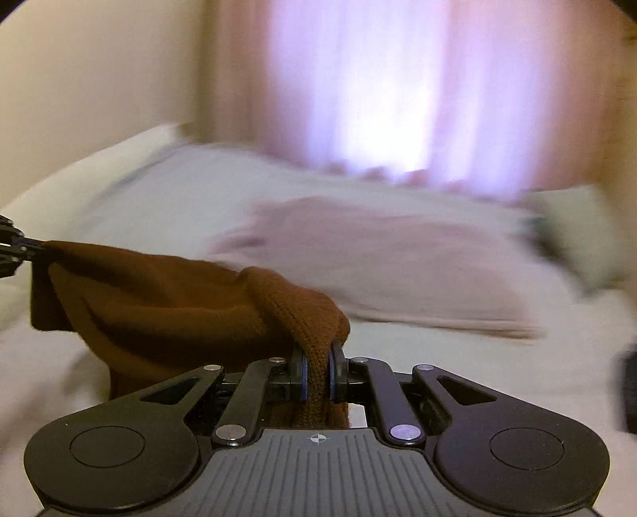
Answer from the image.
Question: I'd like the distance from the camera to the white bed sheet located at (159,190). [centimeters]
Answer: 76.7 cm

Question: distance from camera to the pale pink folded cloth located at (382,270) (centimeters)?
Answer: 58.0 cm

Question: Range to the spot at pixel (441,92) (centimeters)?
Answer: 110.4 cm

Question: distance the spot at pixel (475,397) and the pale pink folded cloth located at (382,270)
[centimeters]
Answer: 52.2 cm

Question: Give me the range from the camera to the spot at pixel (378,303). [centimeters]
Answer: 54.8 cm

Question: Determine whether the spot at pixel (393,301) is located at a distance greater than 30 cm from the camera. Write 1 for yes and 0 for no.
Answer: 1

